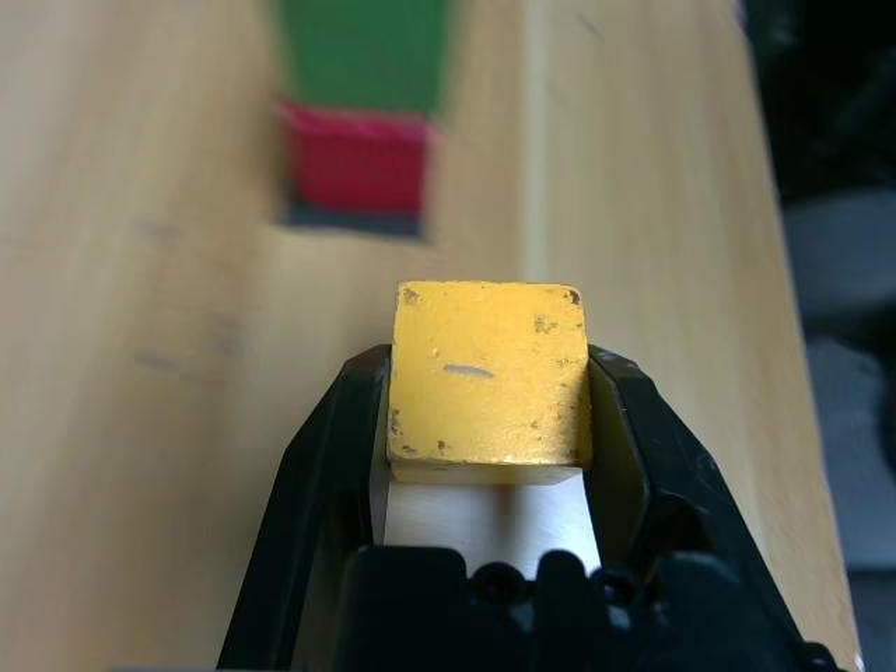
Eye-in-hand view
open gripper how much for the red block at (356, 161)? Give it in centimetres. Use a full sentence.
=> For the red block at (356, 161), the width is 3.9 cm.
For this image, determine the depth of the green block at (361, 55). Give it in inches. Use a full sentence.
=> From the lens, the green block at (361, 55) is about 5.1 in away.
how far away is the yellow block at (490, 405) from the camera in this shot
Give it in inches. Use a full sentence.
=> The distance between the lens and the yellow block at (490, 405) is 4.2 in.
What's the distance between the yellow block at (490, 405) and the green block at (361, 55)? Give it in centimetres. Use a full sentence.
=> The estimated distance from the green block at (361, 55) to the yellow block at (490, 405) is 8.7 cm.
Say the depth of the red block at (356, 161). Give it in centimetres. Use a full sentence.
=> The red block at (356, 161) is at a depth of 15.9 cm.
